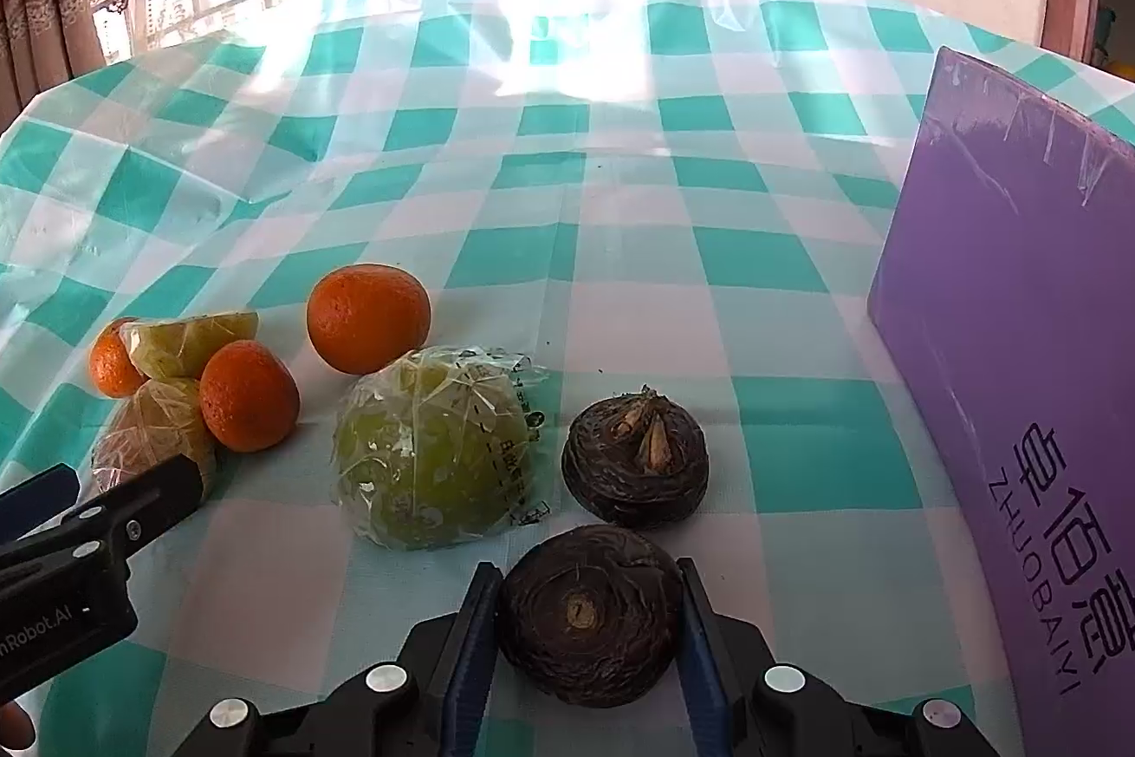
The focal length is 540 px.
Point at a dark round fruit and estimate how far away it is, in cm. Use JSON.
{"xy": [592, 602], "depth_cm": 10.3}
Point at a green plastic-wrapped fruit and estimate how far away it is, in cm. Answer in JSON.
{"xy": [433, 433], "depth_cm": 12.2}
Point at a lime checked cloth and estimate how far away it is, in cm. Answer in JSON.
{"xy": [635, 167], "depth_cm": 30.8}
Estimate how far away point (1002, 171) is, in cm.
9.5
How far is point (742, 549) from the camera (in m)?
0.136
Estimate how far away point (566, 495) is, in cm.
14.8
